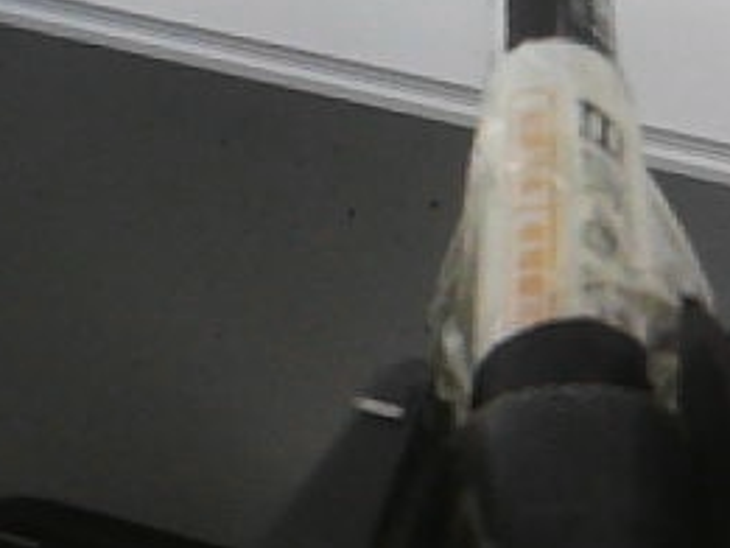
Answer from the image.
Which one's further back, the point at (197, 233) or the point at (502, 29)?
the point at (197, 233)

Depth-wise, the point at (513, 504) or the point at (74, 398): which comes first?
the point at (513, 504)

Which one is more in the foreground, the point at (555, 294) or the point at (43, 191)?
the point at (555, 294)

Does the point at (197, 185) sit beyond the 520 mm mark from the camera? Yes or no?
yes

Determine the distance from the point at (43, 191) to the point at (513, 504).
1146 mm

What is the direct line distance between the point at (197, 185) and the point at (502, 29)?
1050 mm

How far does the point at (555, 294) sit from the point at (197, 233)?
1078 mm

